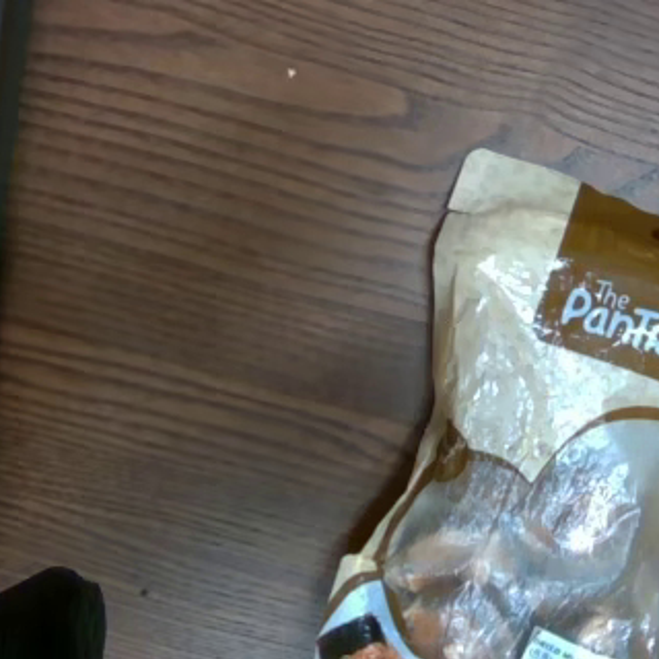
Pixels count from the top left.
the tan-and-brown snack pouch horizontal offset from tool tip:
7.7 centimetres to the right.
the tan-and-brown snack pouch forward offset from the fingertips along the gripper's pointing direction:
14.2 centimetres.
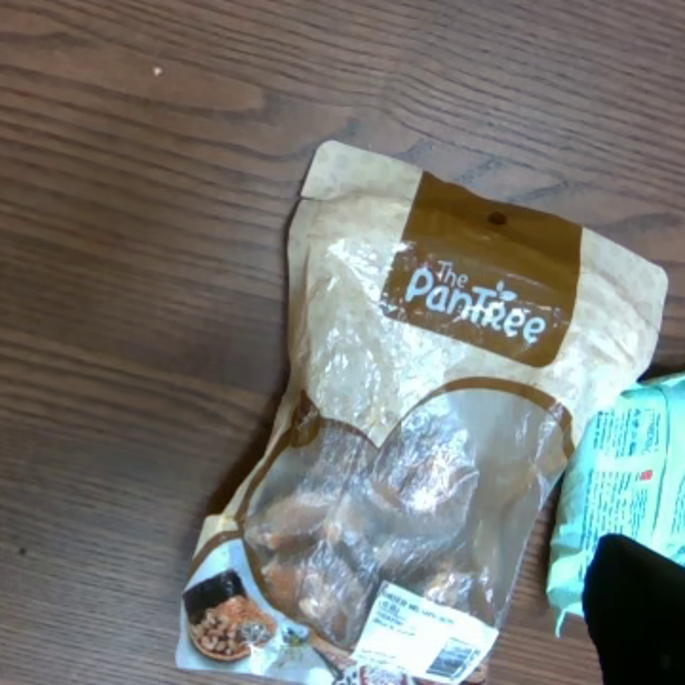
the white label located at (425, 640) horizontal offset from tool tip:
5.9 centimetres to the right.
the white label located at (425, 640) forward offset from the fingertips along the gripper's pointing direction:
10.0 centimetres.
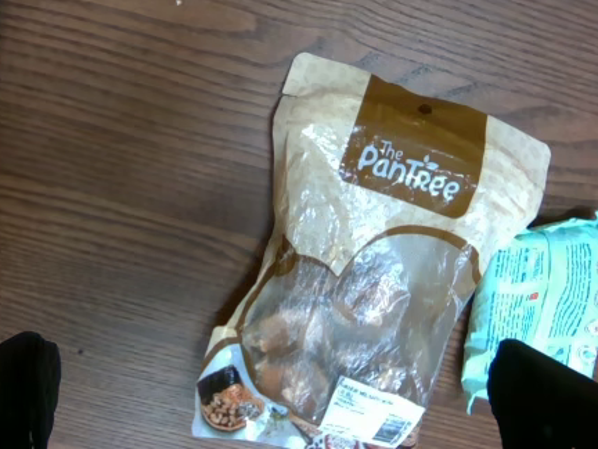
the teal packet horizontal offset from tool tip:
15.6 centimetres to the right.
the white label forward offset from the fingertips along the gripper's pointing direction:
10.0 centimetres.
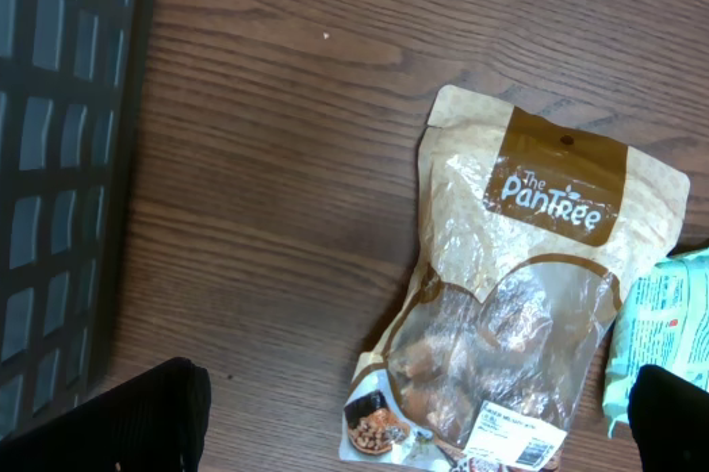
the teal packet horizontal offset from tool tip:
15.6 centimetres to the right.
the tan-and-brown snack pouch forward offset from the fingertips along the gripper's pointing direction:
14.3 centimetres.
